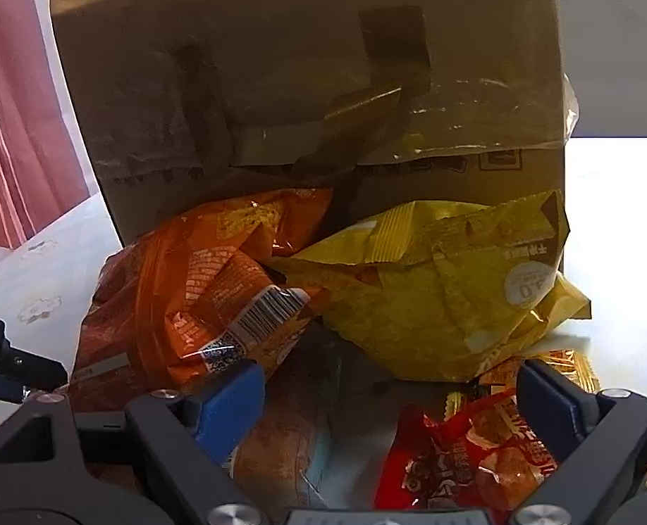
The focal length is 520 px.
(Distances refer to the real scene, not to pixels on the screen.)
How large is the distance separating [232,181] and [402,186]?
0.314ft

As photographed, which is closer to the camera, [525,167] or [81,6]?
[525,167]

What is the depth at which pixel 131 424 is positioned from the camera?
0.280 feet

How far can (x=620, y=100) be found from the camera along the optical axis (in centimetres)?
136.3

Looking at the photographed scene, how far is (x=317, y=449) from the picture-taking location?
192 mm

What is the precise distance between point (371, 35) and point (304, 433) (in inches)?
6.61

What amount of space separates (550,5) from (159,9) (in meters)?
0.190

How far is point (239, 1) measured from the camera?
226 millimetres

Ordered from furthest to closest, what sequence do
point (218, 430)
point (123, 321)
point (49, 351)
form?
point (49, 351), point (123, 321), point (218, 430)

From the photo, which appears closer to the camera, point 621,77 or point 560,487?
point 560,487

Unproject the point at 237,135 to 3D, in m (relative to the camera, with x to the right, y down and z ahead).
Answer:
(-0.046, -0.066, 0.270)

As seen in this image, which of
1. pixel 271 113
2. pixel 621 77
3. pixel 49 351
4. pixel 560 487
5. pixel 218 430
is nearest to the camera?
pixel 560 487

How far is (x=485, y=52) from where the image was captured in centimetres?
20.3

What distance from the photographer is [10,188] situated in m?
0.582

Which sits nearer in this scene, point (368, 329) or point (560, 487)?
point (560, 487)

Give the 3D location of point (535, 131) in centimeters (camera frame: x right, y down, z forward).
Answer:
(9.4, -5.8, 21.5)

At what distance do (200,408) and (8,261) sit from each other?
540 mm

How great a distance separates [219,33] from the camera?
24.0 centimetres

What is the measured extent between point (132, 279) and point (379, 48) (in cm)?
14.4

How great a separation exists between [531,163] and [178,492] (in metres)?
0.211

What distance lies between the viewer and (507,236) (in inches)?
6.66

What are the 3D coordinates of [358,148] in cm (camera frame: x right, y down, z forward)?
(1.6, -5.3, 24.4)

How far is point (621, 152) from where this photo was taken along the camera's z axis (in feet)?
1.397
